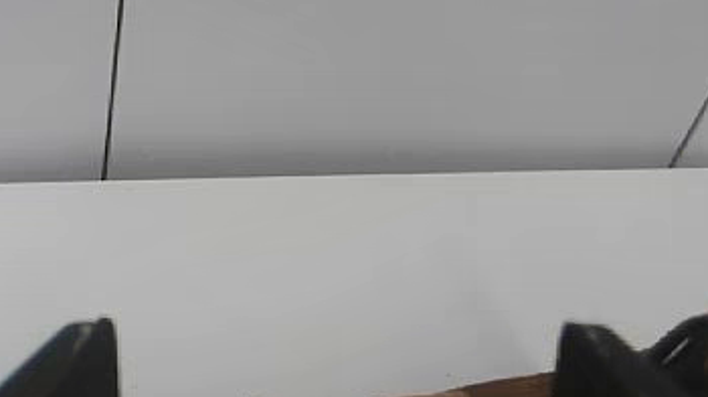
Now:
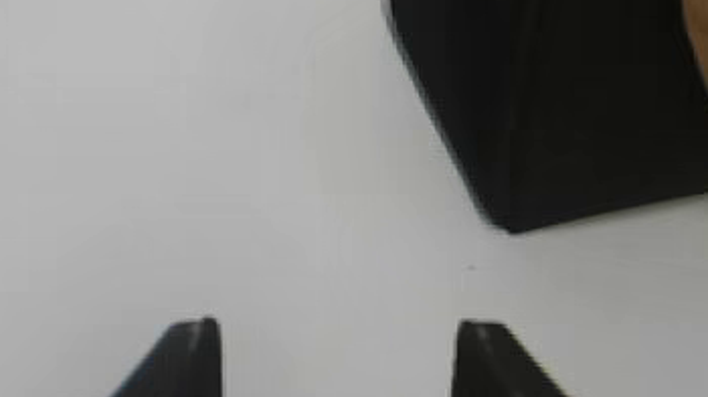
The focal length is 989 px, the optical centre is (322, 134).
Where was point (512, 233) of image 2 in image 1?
out of view
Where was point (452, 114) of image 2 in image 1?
out of view
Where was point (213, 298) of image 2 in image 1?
out of view
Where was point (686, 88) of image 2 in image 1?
out of view
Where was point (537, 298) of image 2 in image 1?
out of view
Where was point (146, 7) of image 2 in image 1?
out of view
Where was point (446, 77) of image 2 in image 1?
out of view
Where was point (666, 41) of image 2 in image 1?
out of view
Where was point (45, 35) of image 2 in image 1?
out of view
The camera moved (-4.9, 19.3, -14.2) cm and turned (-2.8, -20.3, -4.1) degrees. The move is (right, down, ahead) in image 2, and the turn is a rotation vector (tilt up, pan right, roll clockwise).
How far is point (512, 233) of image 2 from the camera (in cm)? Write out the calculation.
Same point in image 1: out of view, so can't triangulate
Depth by eye ≈ 39.1 cm
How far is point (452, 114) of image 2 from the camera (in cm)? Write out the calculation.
Same point in image 1: out of view, so can't triangulate
Depth by eye ≈ 41.5 cm
